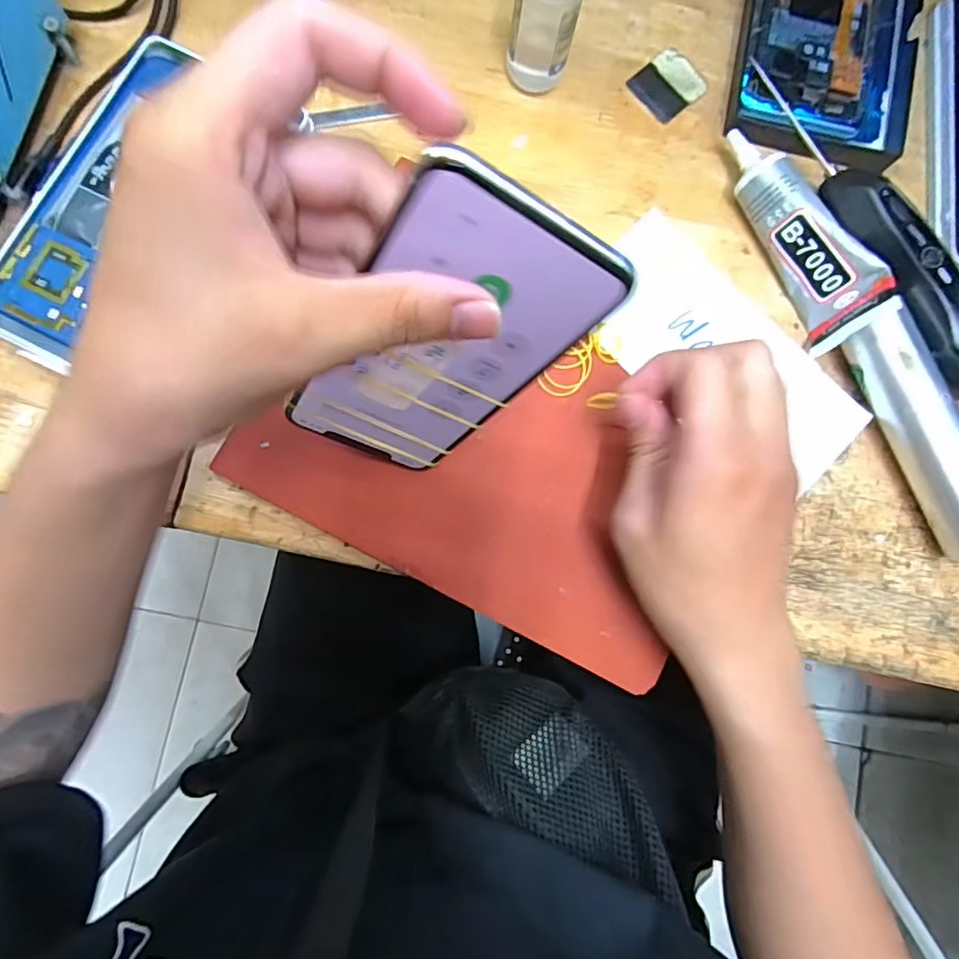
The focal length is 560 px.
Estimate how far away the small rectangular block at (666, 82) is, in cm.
33.3
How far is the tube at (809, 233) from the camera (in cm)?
30.4
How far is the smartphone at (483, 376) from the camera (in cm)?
21.5
